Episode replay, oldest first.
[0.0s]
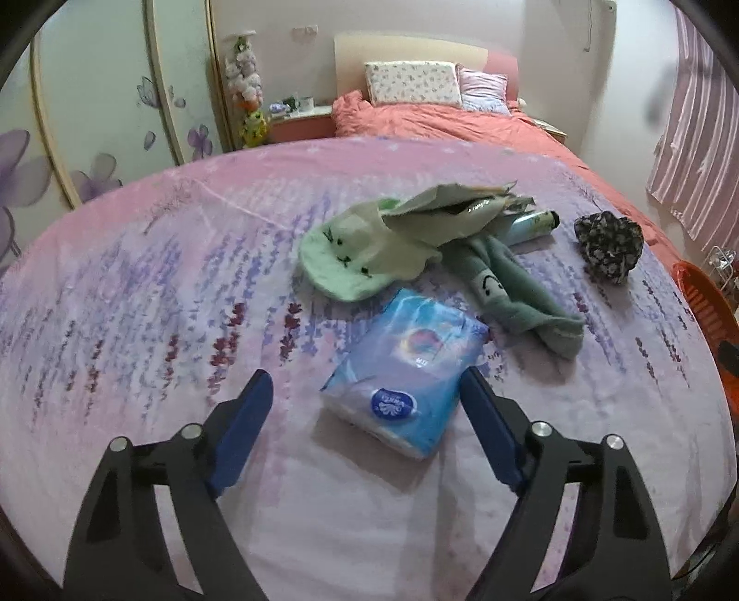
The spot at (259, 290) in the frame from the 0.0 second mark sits 18.2 cm from the camera.
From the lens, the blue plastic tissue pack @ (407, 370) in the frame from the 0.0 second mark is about 11.6 cm away.
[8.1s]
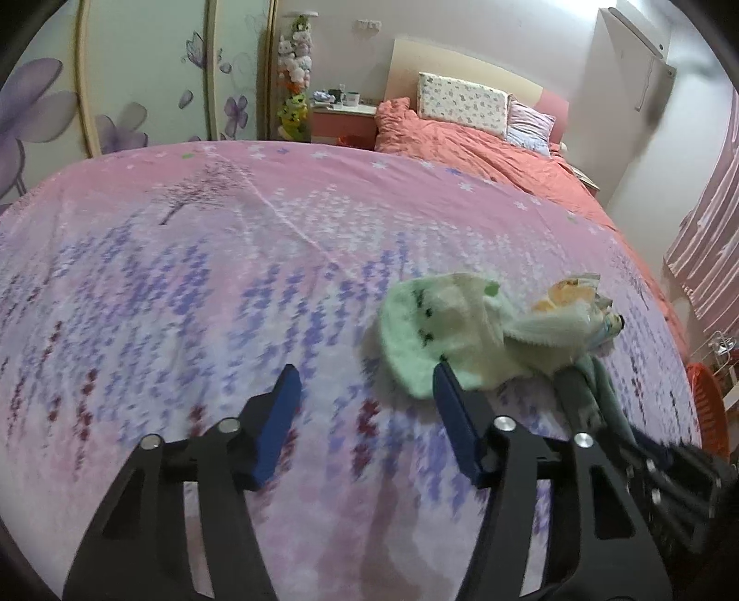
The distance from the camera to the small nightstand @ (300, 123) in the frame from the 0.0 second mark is 156.0 cm.
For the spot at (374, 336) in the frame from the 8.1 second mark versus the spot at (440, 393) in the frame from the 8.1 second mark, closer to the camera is the spot at (440, 393) in the frame from the 8.1 second mark.
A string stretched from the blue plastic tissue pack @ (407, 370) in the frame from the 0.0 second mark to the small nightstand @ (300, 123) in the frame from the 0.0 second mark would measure 193.9 cm.
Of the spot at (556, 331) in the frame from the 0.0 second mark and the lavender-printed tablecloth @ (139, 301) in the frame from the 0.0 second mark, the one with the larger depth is the lavender-printed tablecloth @ (139, 301) in the frame from the 0.0 second mark.
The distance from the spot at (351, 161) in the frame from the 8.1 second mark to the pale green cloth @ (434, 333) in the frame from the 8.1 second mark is 25.1 cm.
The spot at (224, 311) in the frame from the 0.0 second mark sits 17.1 cm from the camera.
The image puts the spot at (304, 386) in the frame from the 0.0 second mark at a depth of 14.0 cm.
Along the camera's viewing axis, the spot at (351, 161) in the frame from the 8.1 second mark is 31.3 cm out.
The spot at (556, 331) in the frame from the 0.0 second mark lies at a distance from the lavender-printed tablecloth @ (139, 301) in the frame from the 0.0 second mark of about 30.6 cm.
